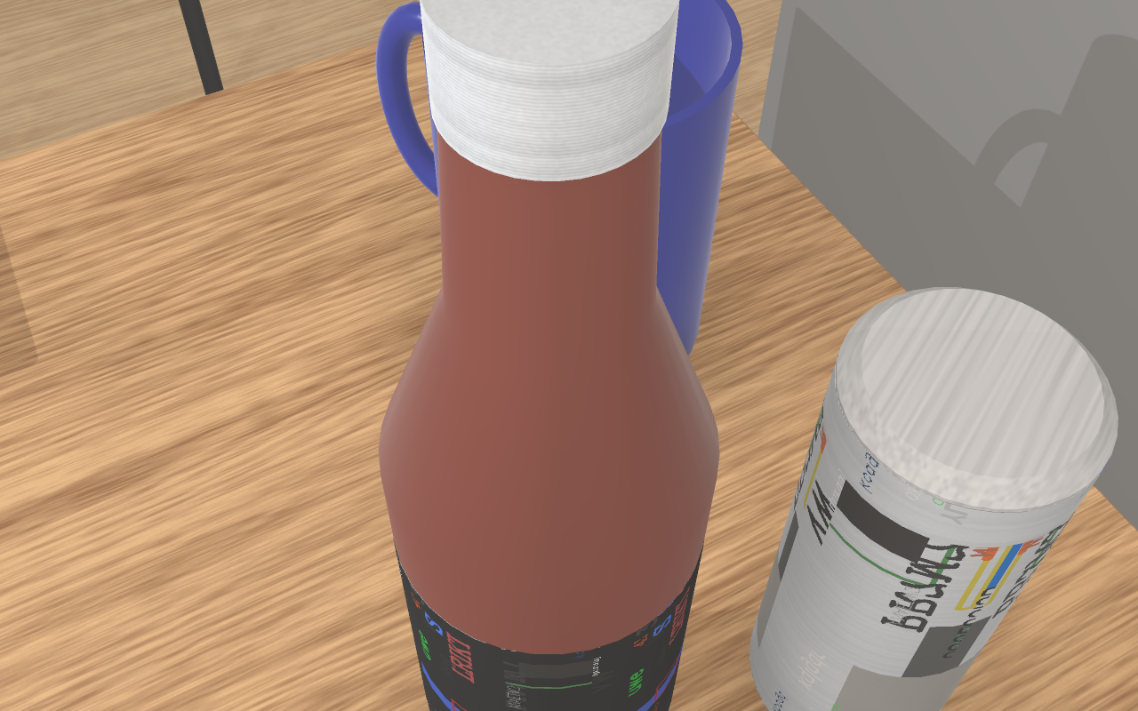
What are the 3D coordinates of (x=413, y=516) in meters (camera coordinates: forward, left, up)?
(0.194, 0.025, -0.026)

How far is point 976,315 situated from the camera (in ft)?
0.76

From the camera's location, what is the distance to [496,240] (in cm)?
15.0

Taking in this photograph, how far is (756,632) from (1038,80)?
0.959ft

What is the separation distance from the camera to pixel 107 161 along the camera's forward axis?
45.2 centimetres

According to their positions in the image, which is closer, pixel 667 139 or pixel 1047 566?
pixel 667 139

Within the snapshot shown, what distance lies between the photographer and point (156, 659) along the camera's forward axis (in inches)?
12.90

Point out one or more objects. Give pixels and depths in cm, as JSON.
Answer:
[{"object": "can", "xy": [926, 499], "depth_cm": 21.4}]

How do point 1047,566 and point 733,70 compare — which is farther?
point 1047,566

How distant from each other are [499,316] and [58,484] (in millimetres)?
254

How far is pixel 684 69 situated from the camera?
0.36 meters

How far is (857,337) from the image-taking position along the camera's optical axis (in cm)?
23.1

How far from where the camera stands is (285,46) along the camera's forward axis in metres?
1.92

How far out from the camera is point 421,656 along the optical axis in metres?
0.25

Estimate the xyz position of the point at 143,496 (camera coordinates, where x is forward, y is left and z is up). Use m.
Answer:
(0.360, 0.130, -0.043)

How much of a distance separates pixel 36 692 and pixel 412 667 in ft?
0.34

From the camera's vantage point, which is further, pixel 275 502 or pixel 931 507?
pixel 275 502
